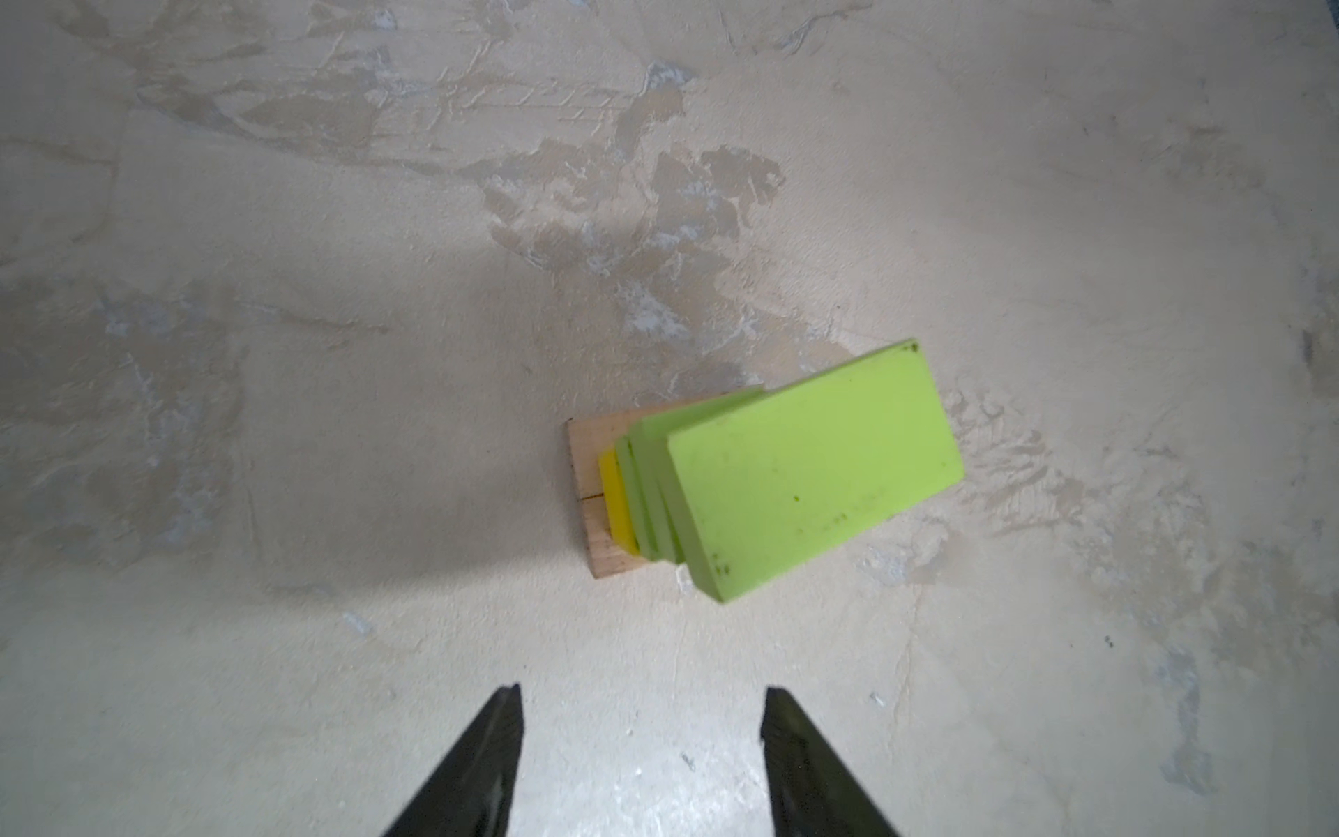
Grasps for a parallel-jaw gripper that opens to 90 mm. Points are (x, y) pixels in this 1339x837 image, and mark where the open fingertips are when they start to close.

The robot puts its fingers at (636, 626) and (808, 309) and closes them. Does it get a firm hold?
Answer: Yes

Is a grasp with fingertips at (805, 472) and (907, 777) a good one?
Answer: No

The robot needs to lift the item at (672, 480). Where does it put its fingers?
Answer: [[723, 359], [786, 578]]

